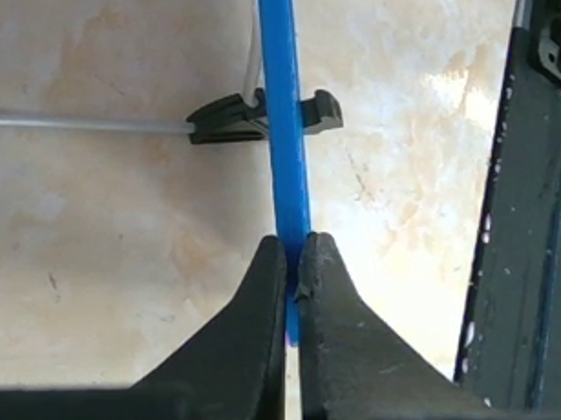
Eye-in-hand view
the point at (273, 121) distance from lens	15.3 cm
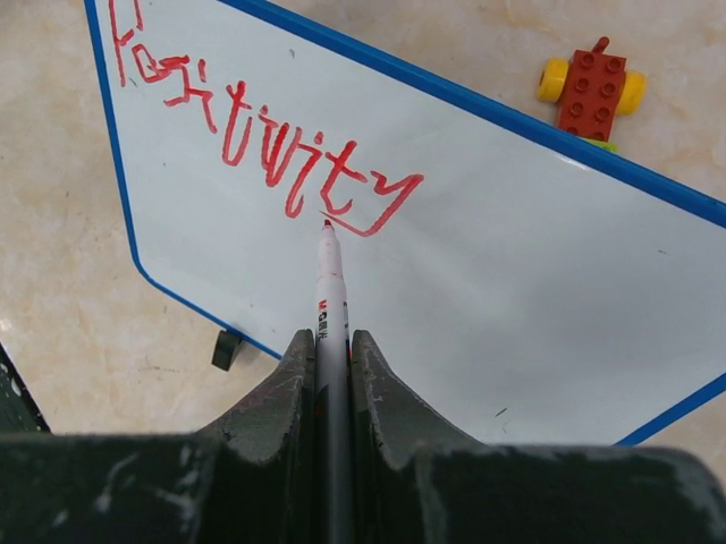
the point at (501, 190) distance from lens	17.1 cm
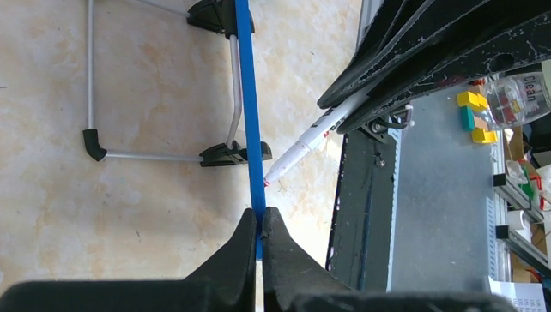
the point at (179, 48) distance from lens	36.5 cm
